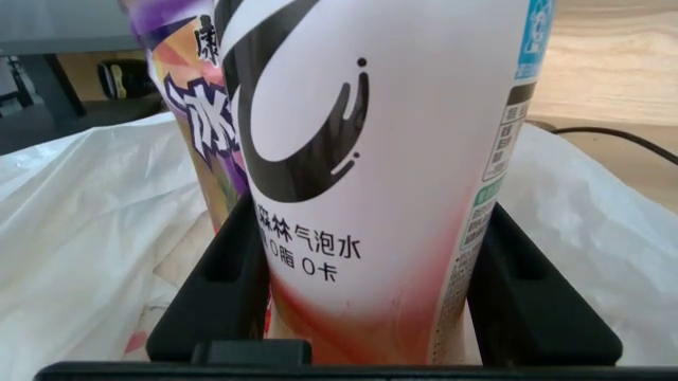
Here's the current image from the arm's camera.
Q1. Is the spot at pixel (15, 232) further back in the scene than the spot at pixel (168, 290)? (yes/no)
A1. No

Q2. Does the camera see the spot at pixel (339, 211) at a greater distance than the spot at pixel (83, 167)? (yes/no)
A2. No

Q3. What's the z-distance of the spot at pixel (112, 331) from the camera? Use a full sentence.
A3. The spot at pixel (112, 331) lies at roughly 0.175 meters from the camera.

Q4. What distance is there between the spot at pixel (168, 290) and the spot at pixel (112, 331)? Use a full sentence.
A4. The spot at pixel (168, 290) and the spot at pixel (112, 331) are 0.033 meters apart.

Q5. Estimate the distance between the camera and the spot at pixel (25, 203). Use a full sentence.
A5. The spot at pixel (25, 203) appears at a camera distance of 0.168 meters.

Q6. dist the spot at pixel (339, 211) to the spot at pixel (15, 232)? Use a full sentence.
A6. The spot at pixel (339, 211) and the spot at pixel (15, 232) sit about 0.189 meters from each other.

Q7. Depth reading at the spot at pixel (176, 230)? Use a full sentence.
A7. From the lens, the spot at pixel (176, 230) is about 0.228 meters away.

